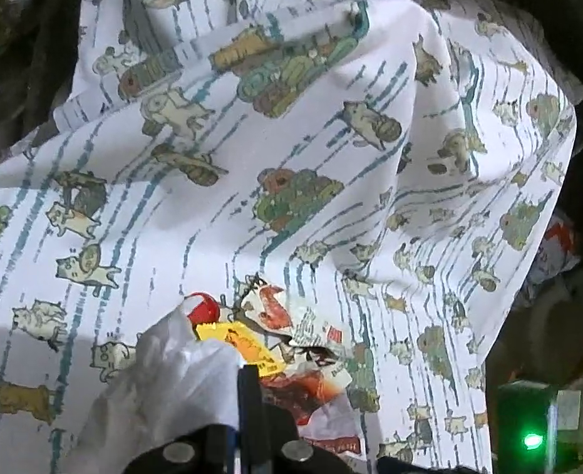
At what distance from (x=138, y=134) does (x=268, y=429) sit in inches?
7.35

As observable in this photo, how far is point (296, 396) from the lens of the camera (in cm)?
25.0

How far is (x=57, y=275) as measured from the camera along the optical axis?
9.62 inches

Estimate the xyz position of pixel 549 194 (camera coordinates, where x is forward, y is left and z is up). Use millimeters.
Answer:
(494, -402, 75)

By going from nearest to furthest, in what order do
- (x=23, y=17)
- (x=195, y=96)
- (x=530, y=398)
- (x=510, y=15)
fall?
1. (x=530, y=398)
2. (x=195, y=96)
3. (x=23, y=17)
4. (x=510, y=15)

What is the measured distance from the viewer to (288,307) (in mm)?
344

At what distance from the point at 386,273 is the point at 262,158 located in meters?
0.239

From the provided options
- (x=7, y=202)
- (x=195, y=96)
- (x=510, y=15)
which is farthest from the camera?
(x=510, y=15)

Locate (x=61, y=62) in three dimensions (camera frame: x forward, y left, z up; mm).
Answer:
(387, 278, 232)

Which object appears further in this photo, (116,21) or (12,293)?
(116,21)

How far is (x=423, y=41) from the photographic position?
0.753ft

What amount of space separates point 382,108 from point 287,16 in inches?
3.50

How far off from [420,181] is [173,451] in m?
0.328

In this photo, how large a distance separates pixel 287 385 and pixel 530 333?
68.4 centimetres

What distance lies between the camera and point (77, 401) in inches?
7.95

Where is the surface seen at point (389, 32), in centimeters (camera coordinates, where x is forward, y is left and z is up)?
(21.3, -6.5, 12.9)

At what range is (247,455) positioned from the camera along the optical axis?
7.9 centimetres

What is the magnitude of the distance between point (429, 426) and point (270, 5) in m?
0.463

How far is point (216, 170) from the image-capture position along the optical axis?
25.9 centimetres

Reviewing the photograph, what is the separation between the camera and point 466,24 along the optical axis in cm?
38.7

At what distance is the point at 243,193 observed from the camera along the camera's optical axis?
30.0 cm

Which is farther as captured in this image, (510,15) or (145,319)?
(510,15)
